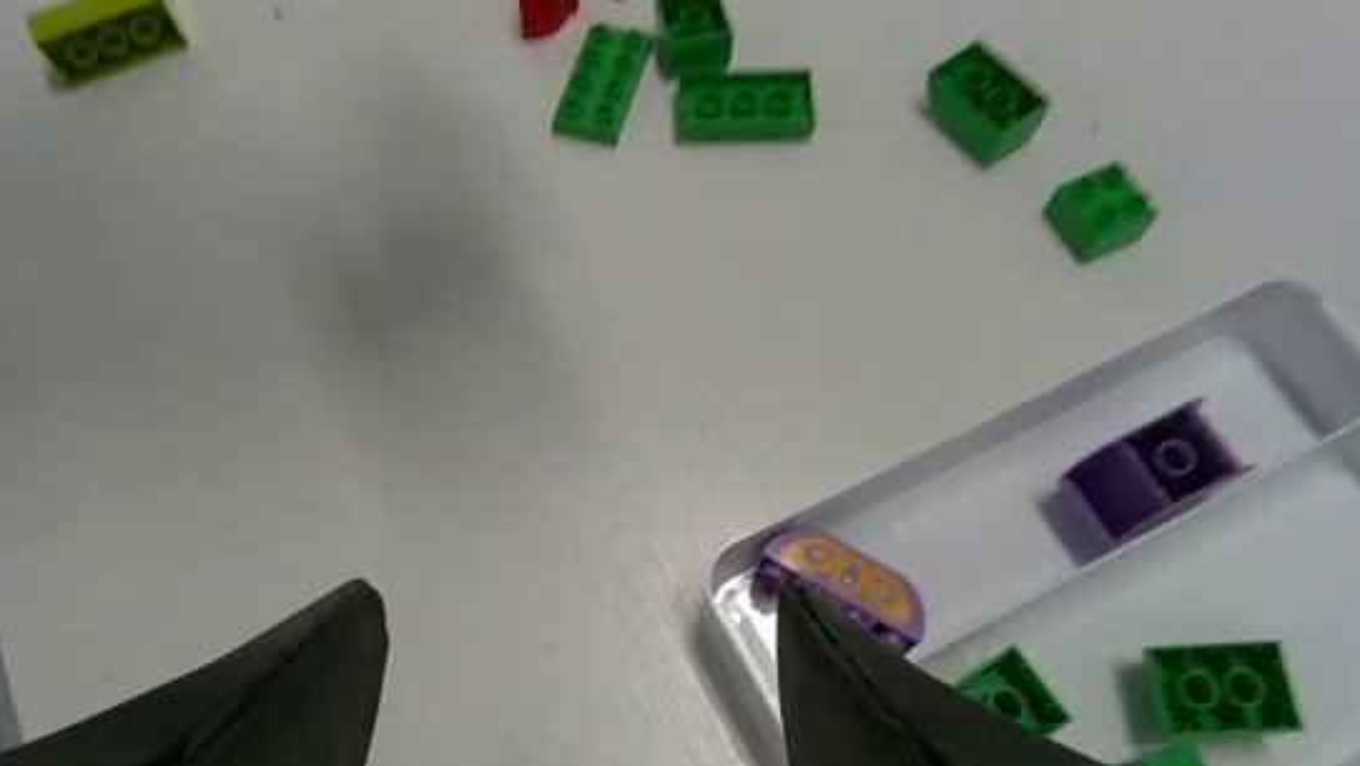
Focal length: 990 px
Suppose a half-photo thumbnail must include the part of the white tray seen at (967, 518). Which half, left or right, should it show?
Right.
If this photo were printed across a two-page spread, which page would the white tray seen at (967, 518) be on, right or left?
Right.
